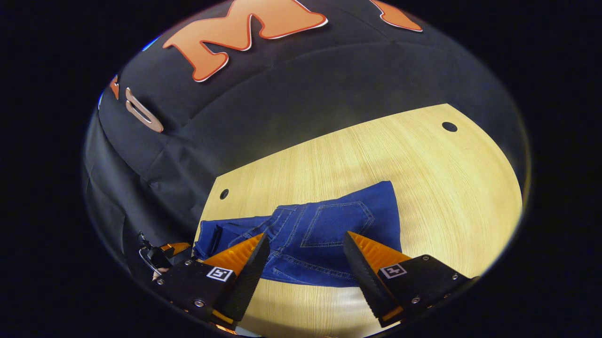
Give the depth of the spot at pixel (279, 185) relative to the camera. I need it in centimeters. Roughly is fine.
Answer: 43 cm
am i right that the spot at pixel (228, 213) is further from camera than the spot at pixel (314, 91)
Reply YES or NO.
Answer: YES
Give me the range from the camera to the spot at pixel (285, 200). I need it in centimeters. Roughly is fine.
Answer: 38 cm
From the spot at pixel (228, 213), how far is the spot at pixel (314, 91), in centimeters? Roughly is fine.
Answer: 51 cm
